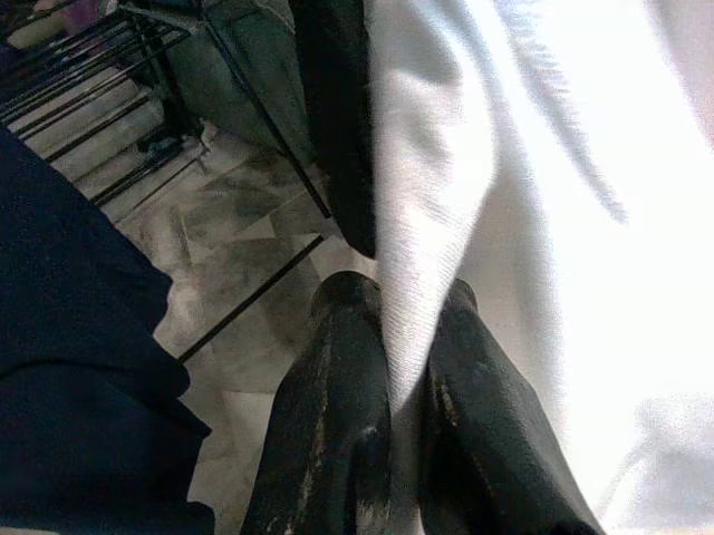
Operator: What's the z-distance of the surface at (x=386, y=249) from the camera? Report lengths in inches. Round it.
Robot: Around 3 inches.
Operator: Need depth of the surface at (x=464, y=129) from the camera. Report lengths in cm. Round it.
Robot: Around 7 centimeters.
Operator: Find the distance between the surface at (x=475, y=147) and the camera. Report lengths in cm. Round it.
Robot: Around 7 centimeters.
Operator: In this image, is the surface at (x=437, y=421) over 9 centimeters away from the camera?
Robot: No.
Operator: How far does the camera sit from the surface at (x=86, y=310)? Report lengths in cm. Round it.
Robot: Around 41 centimeters.
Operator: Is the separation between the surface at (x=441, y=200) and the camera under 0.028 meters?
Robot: No.
